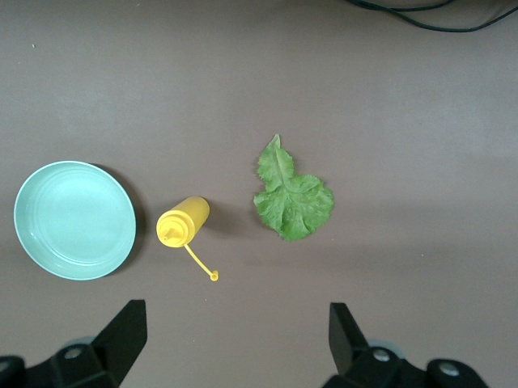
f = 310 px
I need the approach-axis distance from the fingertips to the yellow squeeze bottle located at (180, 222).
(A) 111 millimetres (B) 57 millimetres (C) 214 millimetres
(C) 214 millimetres
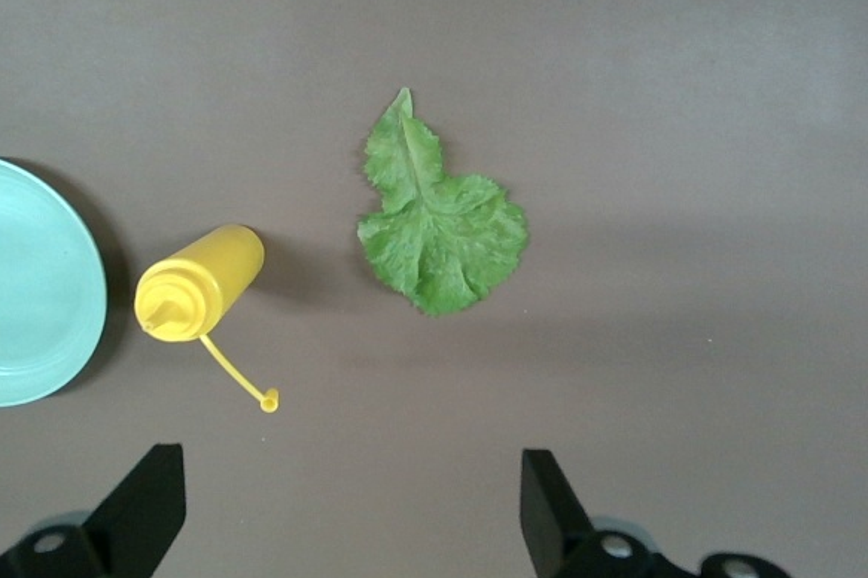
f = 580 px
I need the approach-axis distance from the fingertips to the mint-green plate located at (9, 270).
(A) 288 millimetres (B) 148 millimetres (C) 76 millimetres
(A) 288 millimetres
